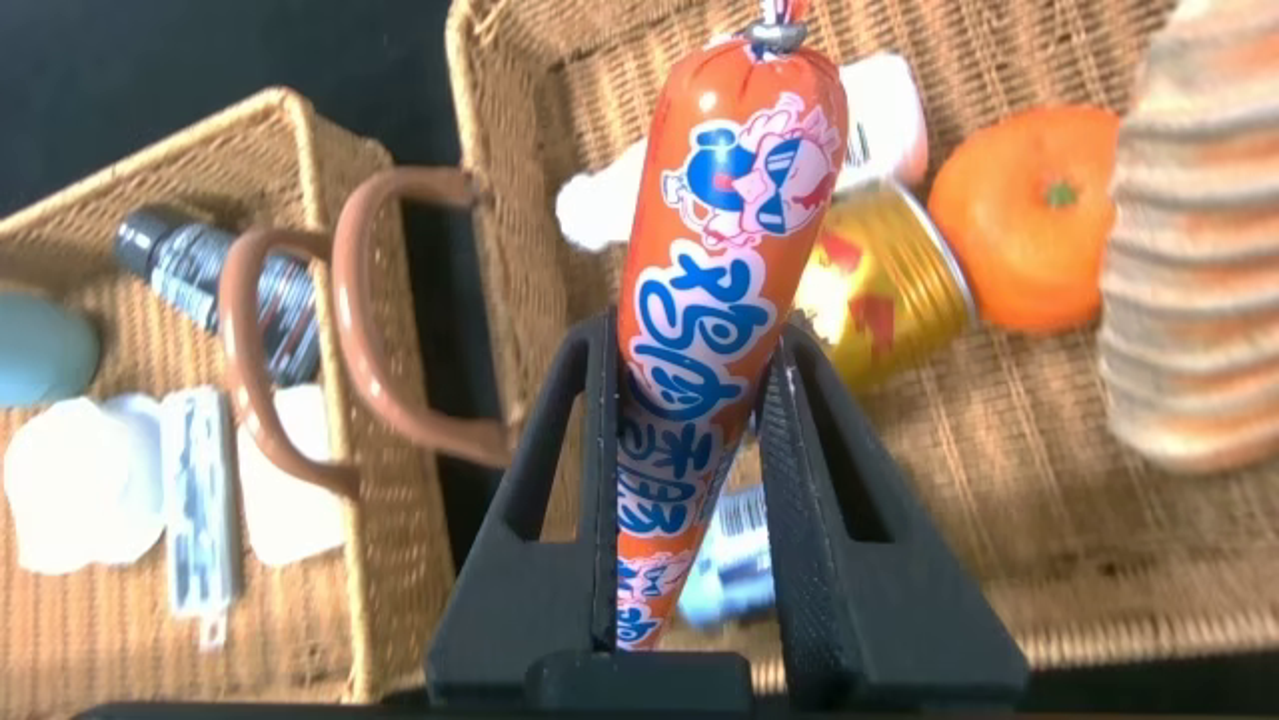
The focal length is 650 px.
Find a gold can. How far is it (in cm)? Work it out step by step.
Pixel: (890, 281)
Edge pixels: (808, 317), (939, 231)
Size in pixels = √((939 - 808)² + (317 - 231)²) = 157 px
True size ≈ 4.9 cm
Depth = focal length · true size / size in pixels = 650 · 4.9 / 157 = 20.3 cm
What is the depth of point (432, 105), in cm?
36.5
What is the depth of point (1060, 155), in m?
0.20
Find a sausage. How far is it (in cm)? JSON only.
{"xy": [724, 241], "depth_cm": 9.2}
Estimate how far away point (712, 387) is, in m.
0.11
